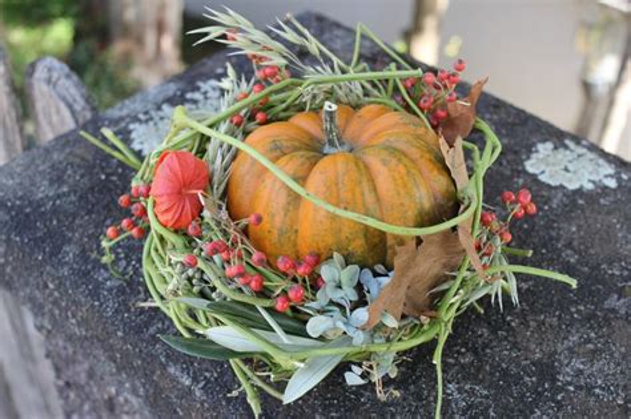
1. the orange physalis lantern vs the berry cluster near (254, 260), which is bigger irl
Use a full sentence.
If the orange physalis lantern and the berry cluster near (254, 260) were placed side by side, the bigger would be the berry cluster.
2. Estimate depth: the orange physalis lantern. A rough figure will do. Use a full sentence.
The camera sees the orange physalis lantern at a depth of 78cm.
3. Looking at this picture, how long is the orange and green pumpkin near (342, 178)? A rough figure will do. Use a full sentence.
Along its longest axis, the orange and green pumpkin near (342, 178) measures 15cm.
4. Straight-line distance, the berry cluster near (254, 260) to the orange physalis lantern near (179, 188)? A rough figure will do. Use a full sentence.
Taking depth into account, the berry cluster near (254, 260) and the orange physalis lantern near (179, 188) are 8cm apart.
